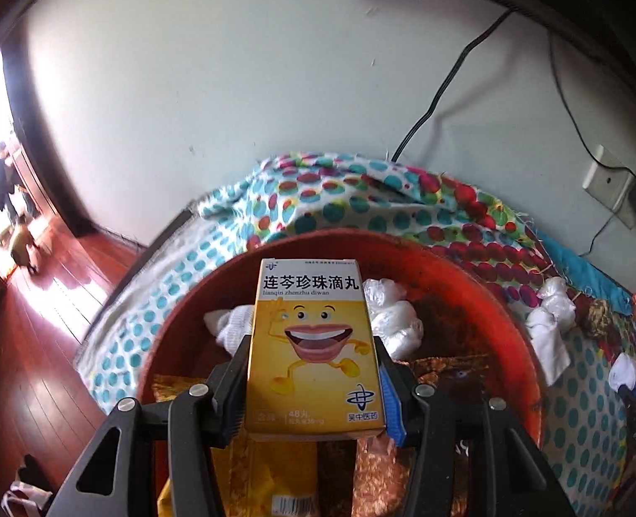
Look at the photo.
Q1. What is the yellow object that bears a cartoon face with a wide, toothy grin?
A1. A medicine box.

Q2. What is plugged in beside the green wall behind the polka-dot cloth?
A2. The wall is white, not green; a black cable is plugged in.

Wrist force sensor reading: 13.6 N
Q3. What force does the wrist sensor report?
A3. The wrist sensor reports a force of 13.6 N.

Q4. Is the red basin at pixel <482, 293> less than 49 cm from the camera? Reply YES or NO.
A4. YES

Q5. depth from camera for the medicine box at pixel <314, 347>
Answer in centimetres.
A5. 9.3

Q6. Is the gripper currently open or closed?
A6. The gripper is open, with its two jaws apart on either side of an item.

